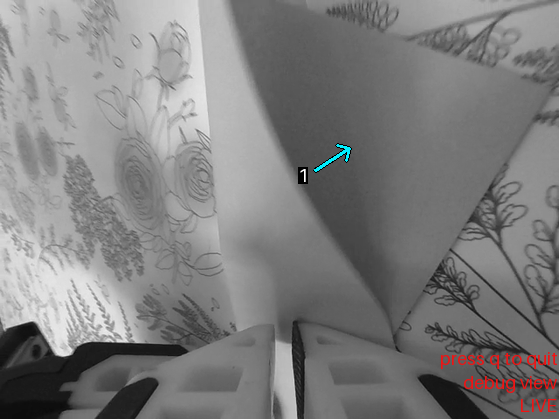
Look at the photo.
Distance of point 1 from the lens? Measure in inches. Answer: 2.9 inches
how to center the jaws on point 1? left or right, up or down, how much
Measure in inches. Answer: Right by 0.5 inches / up by 2.1 inches
